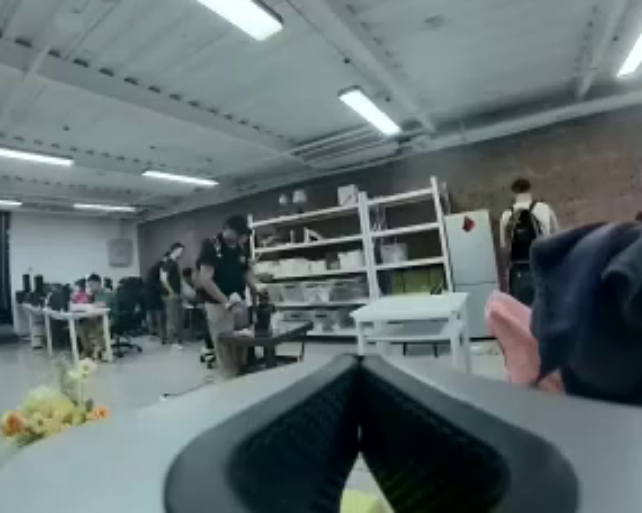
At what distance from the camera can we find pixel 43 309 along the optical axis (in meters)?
4.613

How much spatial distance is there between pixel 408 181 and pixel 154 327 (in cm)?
530.2

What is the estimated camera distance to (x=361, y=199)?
4477 millimetres

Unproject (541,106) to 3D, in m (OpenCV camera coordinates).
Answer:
(2.880, -1.862, 3.585)

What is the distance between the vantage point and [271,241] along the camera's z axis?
17.986ft

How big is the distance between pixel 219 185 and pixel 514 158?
4794 mm

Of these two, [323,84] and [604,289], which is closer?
[604,289]

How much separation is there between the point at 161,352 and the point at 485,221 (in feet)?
16.500

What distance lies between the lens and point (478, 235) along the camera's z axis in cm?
375.5

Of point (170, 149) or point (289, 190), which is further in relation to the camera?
point (289, 190)

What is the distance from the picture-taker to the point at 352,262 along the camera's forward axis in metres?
4.627

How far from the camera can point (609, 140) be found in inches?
129.81

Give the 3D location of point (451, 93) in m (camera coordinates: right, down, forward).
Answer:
(1.534, -1.882, 3.473)

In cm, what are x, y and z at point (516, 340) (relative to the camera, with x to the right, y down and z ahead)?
(94.7, 44.4, 152.8)

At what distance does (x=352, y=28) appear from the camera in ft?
6.525

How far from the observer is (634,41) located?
5.833 ft

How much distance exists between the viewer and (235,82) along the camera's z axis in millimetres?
2922

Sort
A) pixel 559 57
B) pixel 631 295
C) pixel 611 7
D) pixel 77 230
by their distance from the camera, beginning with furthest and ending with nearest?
pixel 77 230 > pixel 559 57 > pixel 611 7 > pixel 631 295

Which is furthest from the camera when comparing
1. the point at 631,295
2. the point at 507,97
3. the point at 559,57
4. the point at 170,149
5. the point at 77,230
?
the point at 77,230

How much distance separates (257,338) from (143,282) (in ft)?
14.689

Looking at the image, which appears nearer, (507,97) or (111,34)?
(111,34)

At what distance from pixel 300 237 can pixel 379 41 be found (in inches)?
132.57

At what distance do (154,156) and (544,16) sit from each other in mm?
5115
